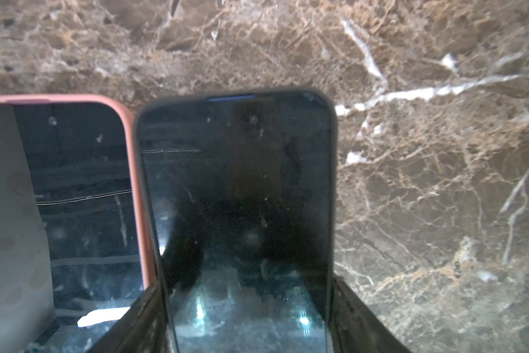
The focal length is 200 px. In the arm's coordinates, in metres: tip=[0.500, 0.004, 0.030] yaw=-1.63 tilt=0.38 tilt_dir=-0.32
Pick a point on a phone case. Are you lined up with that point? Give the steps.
Phone case: at (16, 99)
Where the gripper would land: (243, 270)
Gap right in the picture ~ -0.088 m
Gap up in the picture ~ 0.079 m
Picture right, in the arm's axes = (cos(yaw), sin(yaw)) = (cos(-1.63), sin(-1.63)) = (-0.059, -0.998)
Picture up, in the arm's axes = (-sin(yaw), cos(yaw)) = (0.998, -0.059)
Move = gap right * picture right + gap up * picture up = -0.088 * (-0.059, -0.998) + 0.079 * (0.998, -0.059) = (0.084, 0.083) m
Target = tip + move = (0.500, 0.004) + (0.084, 0.083) = (0.584, 0.087) m
Length of the move = sqrt(0.084**2 + 0.083**2) = 0.118 m
Lined up (within 0.02 m)? 0.118 >= 0.02, so no
